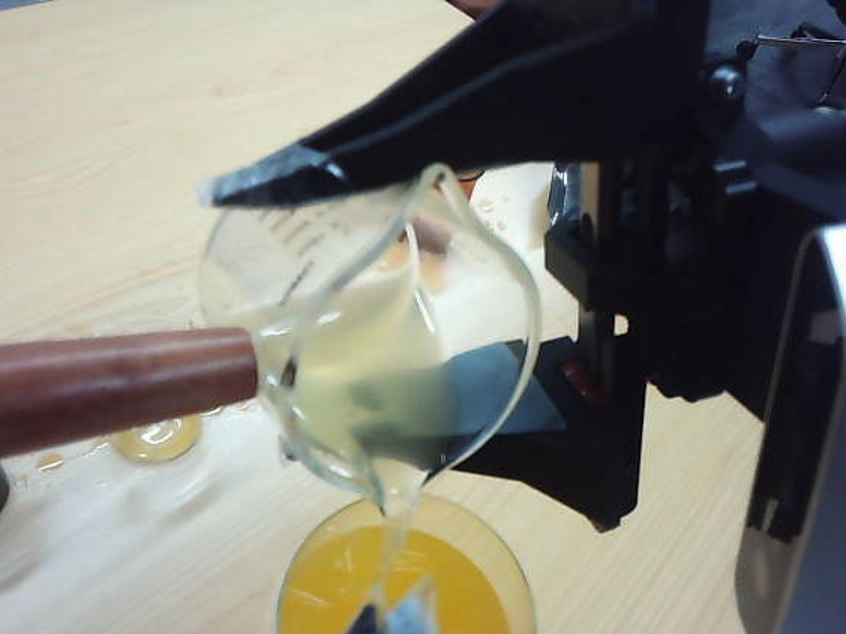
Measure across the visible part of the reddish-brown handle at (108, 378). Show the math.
Actual size: about 1.6 cm
Edge pixels: (104, 338), (115, 430)
Apparent size = sqrt((115 - 104)^2 + (430 - 338)^2) = 93 px
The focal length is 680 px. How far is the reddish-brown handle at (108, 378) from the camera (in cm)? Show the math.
Distance = focal length * actual size / apparent size = 680 * 1.6 / 93 = 11.7 cm
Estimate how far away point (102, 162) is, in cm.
52.3
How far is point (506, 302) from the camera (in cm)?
14.5
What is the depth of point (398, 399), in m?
0.146
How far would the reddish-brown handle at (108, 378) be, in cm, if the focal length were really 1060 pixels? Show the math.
Distance = focal length * actual size / apparent size = 1060 * 1.6 / 93 = 18.2 cm
